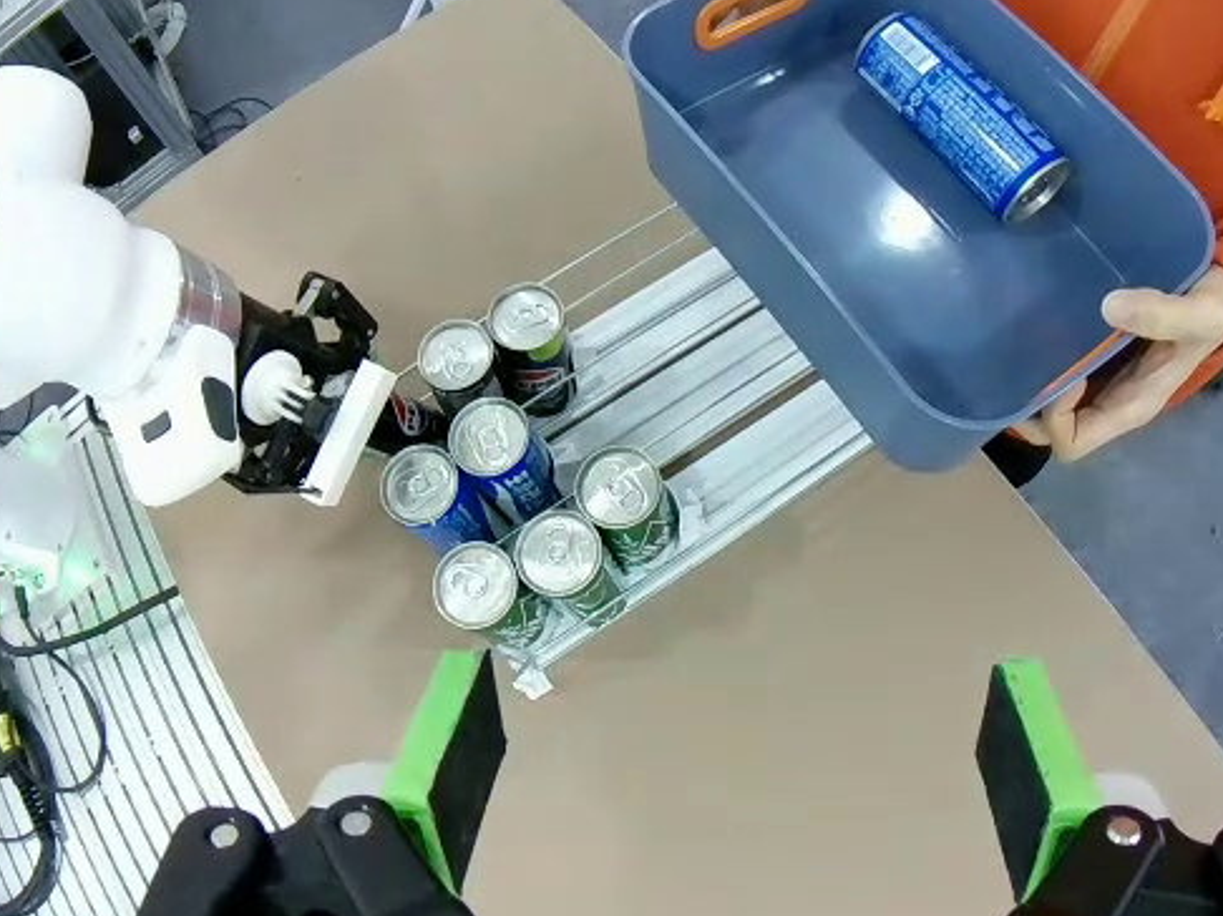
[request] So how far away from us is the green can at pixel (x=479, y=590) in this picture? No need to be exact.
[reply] ~51 centimeters.
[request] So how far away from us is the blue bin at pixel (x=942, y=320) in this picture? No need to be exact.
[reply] ~49 centimeters.
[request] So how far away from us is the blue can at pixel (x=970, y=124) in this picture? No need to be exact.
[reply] ~47 centimeters.
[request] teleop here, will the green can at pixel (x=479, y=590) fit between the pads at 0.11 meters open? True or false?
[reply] True.
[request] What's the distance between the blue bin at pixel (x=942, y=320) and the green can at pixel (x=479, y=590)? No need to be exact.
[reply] ~31 centimeters.
